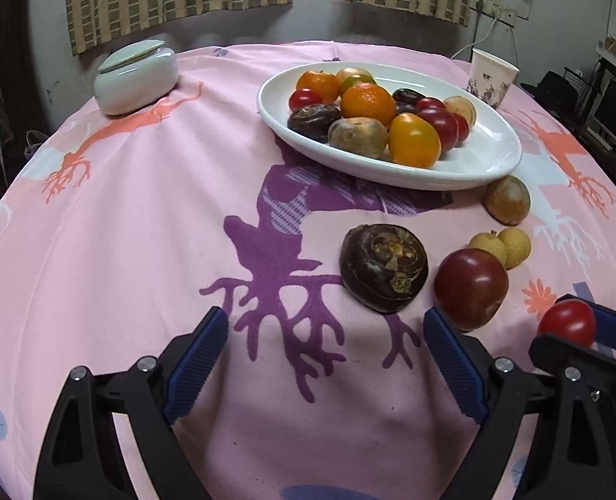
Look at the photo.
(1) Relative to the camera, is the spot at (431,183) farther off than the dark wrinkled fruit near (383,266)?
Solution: Yes
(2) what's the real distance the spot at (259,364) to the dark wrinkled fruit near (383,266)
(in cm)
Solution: 7.1 centimeters
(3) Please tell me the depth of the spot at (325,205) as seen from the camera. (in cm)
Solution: 16.7 centimeters
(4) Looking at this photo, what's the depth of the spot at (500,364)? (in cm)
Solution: 6.5 centimeters
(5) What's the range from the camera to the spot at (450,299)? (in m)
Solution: 0.110 meters
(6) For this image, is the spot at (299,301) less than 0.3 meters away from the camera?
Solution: Yes
